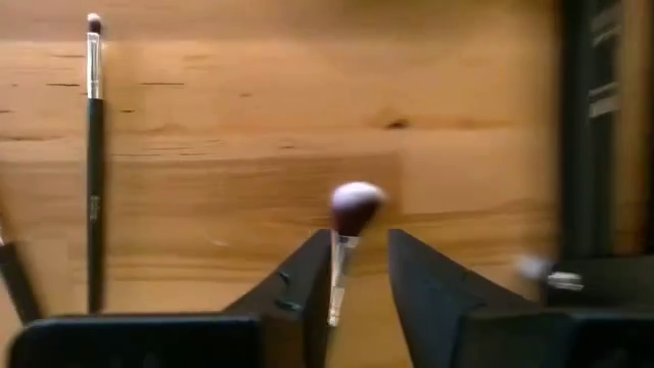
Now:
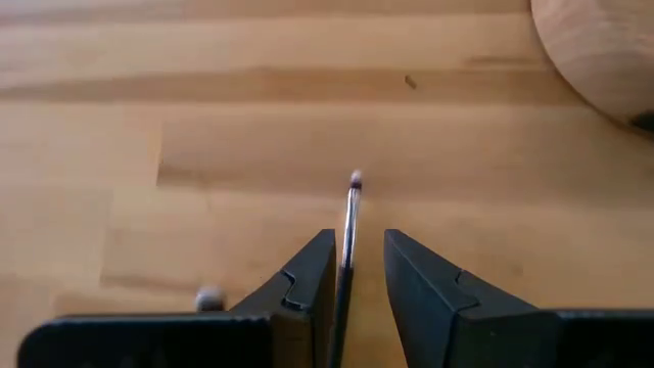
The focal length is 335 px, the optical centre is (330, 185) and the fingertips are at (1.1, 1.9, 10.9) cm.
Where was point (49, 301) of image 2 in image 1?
out of view
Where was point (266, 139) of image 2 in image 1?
out of view
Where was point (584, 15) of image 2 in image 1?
out of view
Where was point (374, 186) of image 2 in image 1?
[116, 30]
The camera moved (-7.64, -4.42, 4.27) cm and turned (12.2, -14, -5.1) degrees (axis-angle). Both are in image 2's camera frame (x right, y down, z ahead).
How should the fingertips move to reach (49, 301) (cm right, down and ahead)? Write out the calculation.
Same point in image 1: out of view, so can't triangulate
Depth ≈ 16.4 cm
Right of the camera ≈ -14.0 cm
Down from the camera ≈ 5.7 cm
Offset = (right, down, depth) - fingertips = (-14.0, 5.7, 16.4) - (1.1, 1.9, 10.9) = (-15.1, 3.8, 5.5) cm
If I closed now, would that point be between the fingertips? no
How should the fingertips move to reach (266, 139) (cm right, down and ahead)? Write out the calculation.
Same point in image 1: out of view, so can't triangulate
Depth ≈ 16.1 cm
Right of the camera = (x - centre x) * depth / focal length = (266 - 330) * 16.1 / 335 = -3.1 cm
Down from the camera = (y - centre y) * depth / focal length = (139 - 185) * 16.1 / 335 = -2.2 cm
Offset = (right, down, depth) - fingertips = (-3.1, -2.2, 16.1) - (1.1, 1.9, 10.9) = (-4.2, -4.1, 5.2) cm
If I closed now, would that point be between the fingertips? no
